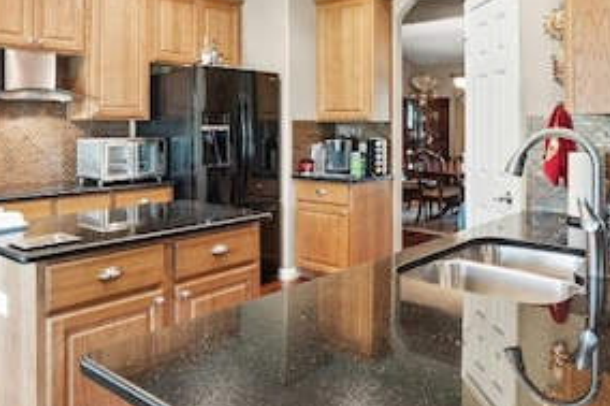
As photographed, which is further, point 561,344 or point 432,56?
point 432,56

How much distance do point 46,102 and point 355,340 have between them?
11.9ft

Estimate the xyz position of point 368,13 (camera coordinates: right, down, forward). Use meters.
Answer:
(0.52, -1.59, 4.62)

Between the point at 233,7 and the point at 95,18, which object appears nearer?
the point at 95,18

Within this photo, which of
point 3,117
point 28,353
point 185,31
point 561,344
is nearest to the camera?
point 561,344

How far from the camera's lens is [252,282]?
105 inches

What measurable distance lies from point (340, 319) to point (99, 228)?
4.37 feet

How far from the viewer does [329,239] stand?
4752mm

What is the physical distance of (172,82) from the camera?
13.9 ft

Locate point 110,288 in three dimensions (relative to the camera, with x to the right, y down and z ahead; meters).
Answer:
(-0.70, 0.29, 2.10)

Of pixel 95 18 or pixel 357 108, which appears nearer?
pixel 95 18

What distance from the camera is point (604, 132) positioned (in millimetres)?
2516

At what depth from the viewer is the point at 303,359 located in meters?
1.02

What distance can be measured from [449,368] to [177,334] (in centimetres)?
50

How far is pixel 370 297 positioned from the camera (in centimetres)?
137

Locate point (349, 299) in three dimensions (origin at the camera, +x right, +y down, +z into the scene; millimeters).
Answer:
(96, 208, 1349)

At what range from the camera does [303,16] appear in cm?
481

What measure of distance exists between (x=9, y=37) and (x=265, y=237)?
243 cm

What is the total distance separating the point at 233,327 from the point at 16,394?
131 cm

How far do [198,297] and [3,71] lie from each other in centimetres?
226

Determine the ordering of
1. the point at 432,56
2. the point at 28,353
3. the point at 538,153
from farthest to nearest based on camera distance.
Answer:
the point at 432,56
the point at 538,153
the point at 28,353

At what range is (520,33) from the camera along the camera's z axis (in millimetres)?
2818

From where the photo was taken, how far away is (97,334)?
2.08 meters
